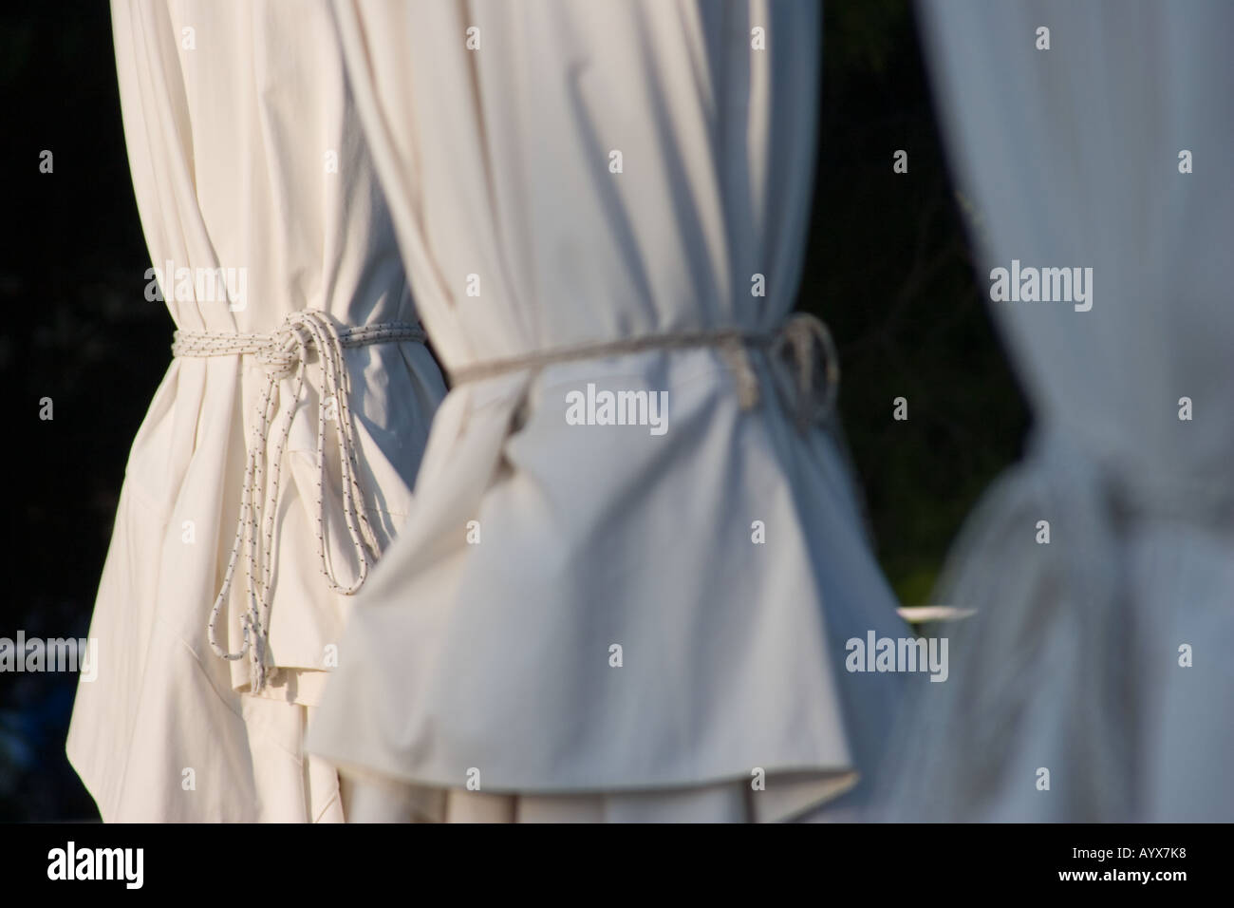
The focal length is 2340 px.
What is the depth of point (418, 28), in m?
1.645
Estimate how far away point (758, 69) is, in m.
1.613
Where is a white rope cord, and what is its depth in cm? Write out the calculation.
Position in the image: (717, 339)
Opposite edges: (451, 372), (835, 361)
Size in the image = sqrt((835 - 451)**2 + (372 - 361)**2) = 384 px
Physical size ~ 27.0 cm
Distance from the camera = focal length * physical size / size in the image = 2340 * 27.0 / 384 = 164.5 cm
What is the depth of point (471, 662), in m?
1.560
